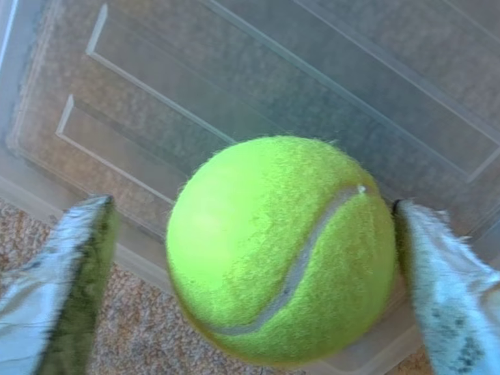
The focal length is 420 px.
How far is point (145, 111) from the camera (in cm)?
14.4
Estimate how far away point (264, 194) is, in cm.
9.8
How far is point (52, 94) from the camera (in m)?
0.15
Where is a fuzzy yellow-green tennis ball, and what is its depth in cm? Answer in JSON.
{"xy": [282, 249], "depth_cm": 9.5}
